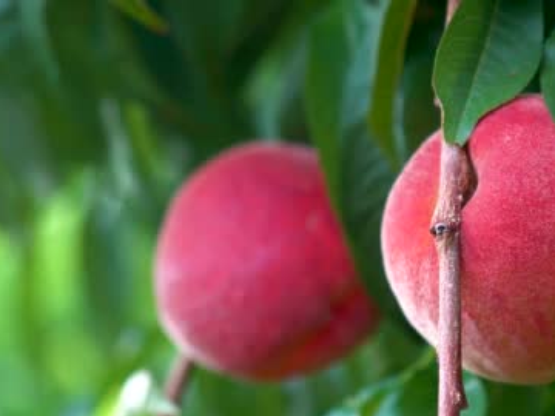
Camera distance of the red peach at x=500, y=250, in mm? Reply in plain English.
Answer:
The image puts the red peach at x=500, y=250 at a depth of 510 millimetres.
